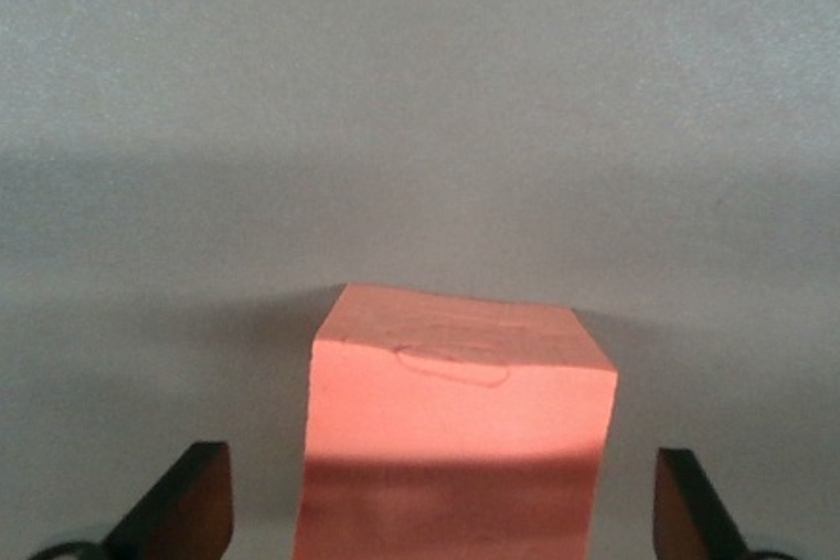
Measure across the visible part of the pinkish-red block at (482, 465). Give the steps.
Actual size ≈ 5.9 cm
Edges: (306, 445), (596, 478)
Size in the image = √((596 - 306)² + (478 - 445)²) = 292 px
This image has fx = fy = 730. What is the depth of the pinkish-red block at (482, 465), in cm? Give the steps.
Depth = focal length × actual size / size in the image = 730 × 5.9 / 292 = 14.8 cm
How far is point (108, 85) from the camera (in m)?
0.190
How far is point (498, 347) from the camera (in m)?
0.157
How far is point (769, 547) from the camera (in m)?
0.213
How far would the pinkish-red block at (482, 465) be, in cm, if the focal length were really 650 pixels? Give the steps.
Depth = focal length × actual size / size in the image = 650 × 5.9 / 292 = 13.1 cm
